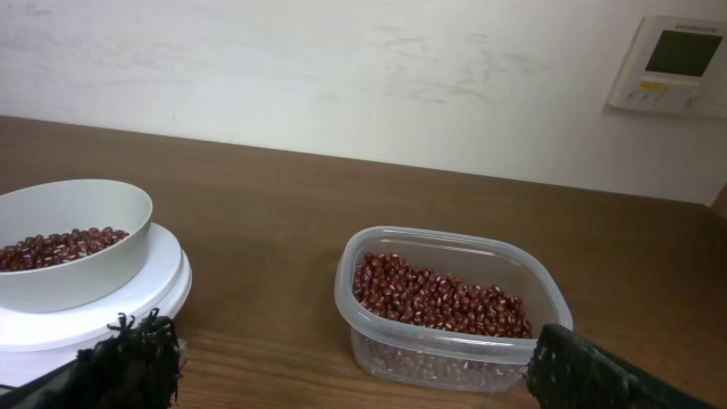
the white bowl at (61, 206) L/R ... Left
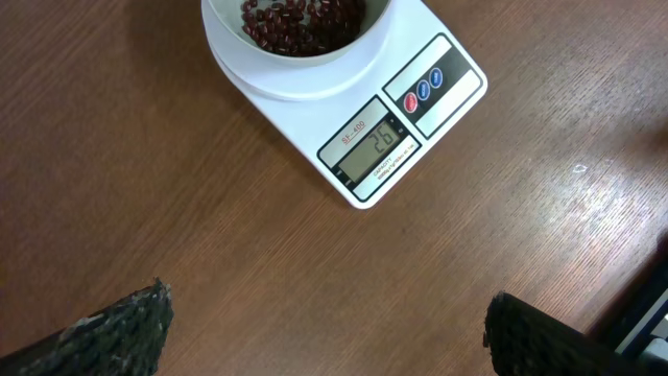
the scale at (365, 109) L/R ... Right
